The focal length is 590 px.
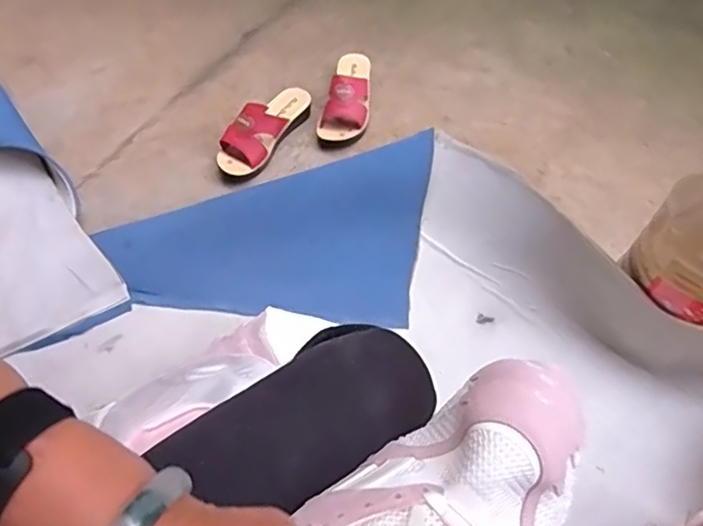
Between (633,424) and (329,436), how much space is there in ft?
2.10

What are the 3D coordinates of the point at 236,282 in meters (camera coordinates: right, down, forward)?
(-0.177, 0.030, 0.913)

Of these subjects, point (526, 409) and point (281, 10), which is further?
point (281, 10)

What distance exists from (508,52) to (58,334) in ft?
3.17

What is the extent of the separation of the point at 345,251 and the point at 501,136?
0.37 m

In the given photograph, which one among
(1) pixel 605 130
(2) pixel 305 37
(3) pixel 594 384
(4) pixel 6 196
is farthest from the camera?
(2) pixel 305 37

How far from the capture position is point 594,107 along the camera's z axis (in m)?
1.12

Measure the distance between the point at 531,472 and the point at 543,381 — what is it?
0.225 ft

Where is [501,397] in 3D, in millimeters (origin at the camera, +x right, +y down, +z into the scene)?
(89, 80, 351)

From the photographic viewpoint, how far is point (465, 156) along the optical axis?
949 mm

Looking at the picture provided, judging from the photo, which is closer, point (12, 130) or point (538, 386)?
point (538, 386)

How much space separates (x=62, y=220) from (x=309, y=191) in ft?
1.31

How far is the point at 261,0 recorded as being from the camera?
50.92 inches

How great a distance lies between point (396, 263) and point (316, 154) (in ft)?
0.91

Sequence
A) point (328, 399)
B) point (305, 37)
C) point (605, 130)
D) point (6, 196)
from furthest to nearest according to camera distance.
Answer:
point (305, 37)
point (605, 130)
point (6, 196)
point (328, 399)

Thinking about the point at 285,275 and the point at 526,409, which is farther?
the point at 285,275

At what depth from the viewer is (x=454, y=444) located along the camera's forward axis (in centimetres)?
36.0

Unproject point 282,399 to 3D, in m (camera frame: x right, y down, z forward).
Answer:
(-0.046, 0.091, 0.394)

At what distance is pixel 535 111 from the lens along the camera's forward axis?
111.6cm

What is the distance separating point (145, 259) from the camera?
3.058 feet

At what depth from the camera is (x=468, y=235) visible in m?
0.92

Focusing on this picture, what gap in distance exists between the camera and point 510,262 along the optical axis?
0.89 meters

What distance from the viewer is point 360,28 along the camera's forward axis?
48.31 inches
